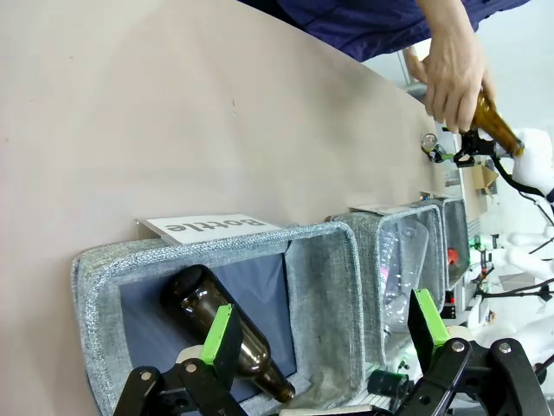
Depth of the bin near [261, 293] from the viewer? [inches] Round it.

14 inches

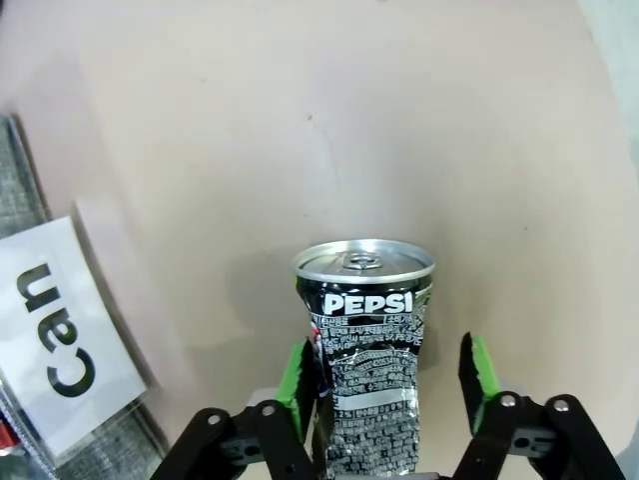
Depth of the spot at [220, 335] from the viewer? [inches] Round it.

7 inches

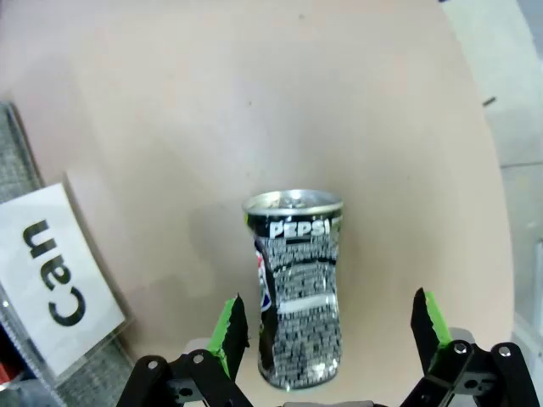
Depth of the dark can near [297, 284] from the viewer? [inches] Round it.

6 inches

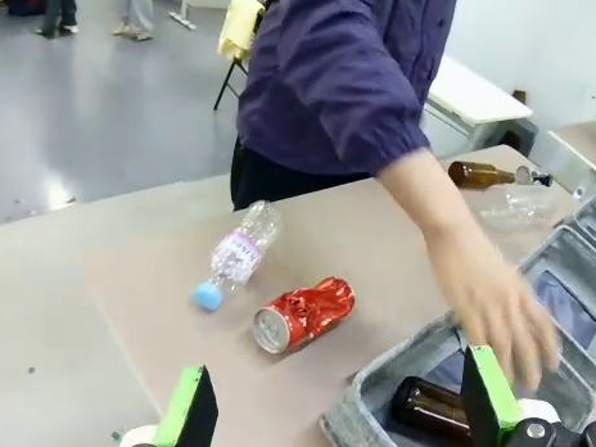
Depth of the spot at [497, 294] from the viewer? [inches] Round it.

17 inches

